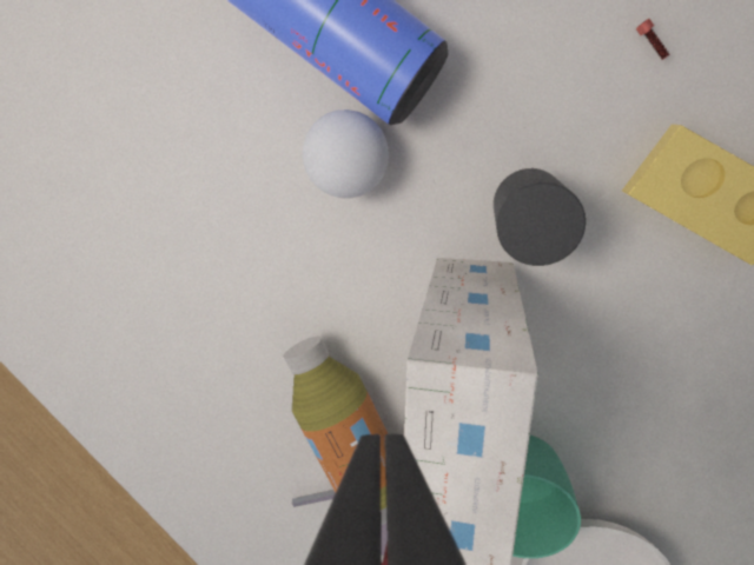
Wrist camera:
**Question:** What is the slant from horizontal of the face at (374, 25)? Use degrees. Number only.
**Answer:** 24

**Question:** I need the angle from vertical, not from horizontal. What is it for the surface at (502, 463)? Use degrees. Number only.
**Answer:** 90

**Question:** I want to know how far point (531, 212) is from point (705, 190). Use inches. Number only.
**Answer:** 5

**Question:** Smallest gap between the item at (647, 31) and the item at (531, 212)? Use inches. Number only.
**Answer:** 3

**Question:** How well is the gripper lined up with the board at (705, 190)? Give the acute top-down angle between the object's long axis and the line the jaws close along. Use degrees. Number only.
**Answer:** 29

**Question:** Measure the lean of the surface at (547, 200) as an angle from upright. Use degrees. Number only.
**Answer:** 90

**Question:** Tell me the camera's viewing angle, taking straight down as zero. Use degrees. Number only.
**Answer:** 23

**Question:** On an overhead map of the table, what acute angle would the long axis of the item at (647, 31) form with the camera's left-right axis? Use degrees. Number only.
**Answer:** 49

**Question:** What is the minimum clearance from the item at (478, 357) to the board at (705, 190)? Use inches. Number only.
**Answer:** 3

